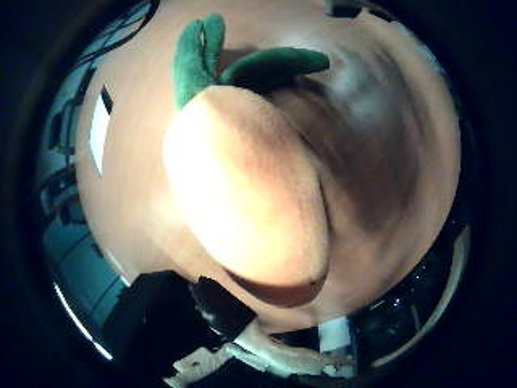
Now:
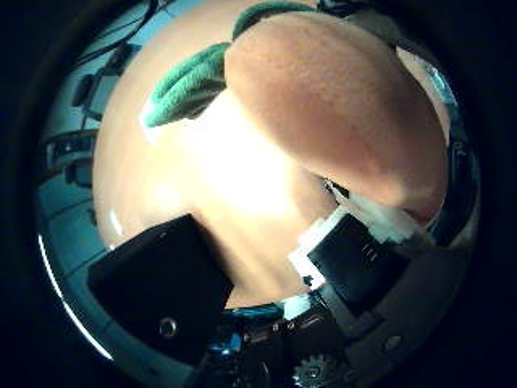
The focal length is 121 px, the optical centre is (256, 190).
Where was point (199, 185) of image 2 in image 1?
[164, 234]
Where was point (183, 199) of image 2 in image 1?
[156, 251]
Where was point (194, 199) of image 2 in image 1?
[169, 253]
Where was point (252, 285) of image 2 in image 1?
[282, 322]
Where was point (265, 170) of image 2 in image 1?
hidden
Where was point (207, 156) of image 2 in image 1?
[155, 182]
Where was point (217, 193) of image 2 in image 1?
[196, 247]
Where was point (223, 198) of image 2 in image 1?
[210, 254]
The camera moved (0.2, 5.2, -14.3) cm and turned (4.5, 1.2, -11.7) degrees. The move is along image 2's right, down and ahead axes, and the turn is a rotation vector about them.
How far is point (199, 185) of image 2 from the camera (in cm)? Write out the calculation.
In image 1: (164, 234)
Lens distortion: too large to triangulate
Estimated depth ≈ 26.3 cm
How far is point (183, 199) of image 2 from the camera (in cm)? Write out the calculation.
In image 1: (156, 251)
Lens distortion: too large to triangulate
Estimated depth ≈ 28.2 cm
